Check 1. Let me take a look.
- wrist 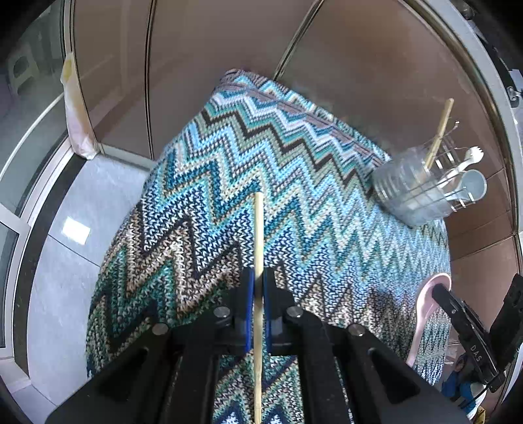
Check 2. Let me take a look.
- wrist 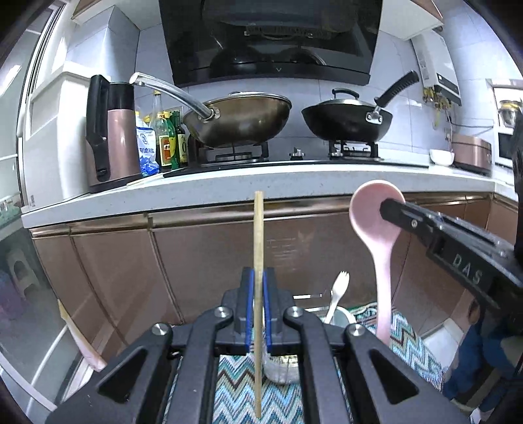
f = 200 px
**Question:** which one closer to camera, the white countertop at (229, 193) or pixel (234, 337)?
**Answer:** pixel (234, 337)

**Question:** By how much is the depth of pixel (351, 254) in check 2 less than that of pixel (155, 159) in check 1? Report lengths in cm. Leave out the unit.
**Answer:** 18.3

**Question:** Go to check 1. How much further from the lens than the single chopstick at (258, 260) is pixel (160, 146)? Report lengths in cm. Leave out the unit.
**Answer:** 37.8

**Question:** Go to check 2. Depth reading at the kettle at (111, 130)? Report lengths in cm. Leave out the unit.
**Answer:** 31.9

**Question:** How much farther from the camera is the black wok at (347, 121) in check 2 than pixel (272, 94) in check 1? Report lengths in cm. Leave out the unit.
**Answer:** 21.9

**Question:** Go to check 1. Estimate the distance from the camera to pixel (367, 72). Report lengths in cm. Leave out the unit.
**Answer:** 21.9

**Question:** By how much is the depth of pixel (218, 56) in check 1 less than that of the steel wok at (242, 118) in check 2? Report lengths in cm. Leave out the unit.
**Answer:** 20.3

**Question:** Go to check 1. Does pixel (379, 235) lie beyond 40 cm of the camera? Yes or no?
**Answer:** No.

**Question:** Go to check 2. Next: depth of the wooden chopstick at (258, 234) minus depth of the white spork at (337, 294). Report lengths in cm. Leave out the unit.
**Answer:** -15.1

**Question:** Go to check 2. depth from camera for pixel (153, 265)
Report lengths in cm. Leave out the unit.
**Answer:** 36.1

